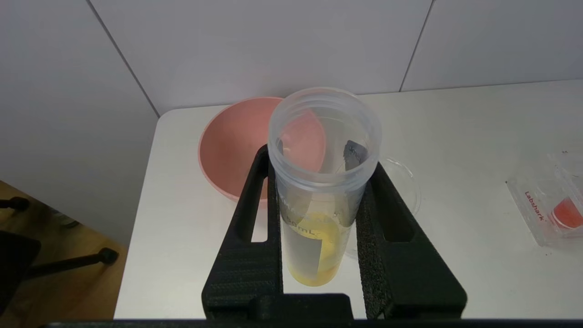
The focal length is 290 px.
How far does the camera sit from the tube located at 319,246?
11.8 centimetres

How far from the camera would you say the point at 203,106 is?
47.9 centimetres

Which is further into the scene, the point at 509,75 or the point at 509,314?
the point at 509,75

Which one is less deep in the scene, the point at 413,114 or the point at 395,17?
the point at 395,17

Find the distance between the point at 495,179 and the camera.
39.1 centimetres

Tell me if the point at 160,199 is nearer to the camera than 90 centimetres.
yes

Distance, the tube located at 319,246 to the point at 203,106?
41.1 centimetres

